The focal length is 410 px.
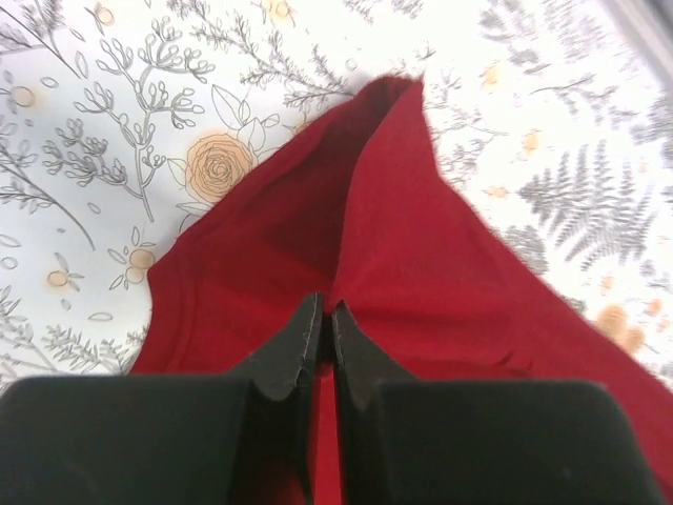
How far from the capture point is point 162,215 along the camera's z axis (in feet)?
0.73

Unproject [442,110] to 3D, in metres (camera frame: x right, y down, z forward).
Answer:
(0.074, -0.094, 0.266)

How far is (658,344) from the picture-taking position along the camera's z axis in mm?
396

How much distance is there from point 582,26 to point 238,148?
0.851 feet

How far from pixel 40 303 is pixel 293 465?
21.0 centimetres

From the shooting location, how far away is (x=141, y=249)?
224 millimetres

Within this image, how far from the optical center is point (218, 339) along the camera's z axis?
241 mm

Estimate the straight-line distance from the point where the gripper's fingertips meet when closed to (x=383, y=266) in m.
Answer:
0.08

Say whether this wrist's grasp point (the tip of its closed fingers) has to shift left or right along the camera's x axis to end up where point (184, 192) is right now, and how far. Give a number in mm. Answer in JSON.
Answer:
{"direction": "left", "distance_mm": 77}

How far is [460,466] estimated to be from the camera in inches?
1.14

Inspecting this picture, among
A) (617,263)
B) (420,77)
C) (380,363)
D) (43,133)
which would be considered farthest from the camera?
(617,263)

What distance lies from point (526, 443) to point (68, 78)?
240mm

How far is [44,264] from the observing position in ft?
0.69

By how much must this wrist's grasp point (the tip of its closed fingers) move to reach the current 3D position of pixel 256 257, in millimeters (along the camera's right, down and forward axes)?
(-41, -18, 91)

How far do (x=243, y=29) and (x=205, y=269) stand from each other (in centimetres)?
13.1

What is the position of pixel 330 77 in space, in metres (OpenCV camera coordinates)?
(0.002, -0.104, 0.238)

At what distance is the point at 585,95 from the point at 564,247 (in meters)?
0.12

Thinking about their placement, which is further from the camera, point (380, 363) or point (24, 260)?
point (24, 260)

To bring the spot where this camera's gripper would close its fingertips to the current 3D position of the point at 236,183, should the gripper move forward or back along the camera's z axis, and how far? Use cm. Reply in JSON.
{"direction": "forward", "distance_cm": 8.4}

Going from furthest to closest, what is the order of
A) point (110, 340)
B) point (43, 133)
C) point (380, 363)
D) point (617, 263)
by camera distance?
point (617, 263)
point (110, 340)
point (43, 133)
point (380, 363)

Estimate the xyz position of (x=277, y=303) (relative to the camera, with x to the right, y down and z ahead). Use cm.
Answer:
(-3.1, 2.8, 24.9)

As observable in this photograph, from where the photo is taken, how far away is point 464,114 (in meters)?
0.27

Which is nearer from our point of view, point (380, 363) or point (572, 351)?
point (380, 363)

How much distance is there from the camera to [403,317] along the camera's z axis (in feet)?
0.78

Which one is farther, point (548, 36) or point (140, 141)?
point (548, 36)

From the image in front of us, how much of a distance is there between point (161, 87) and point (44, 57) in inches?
2.04

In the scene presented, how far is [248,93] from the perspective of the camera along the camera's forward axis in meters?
0.23
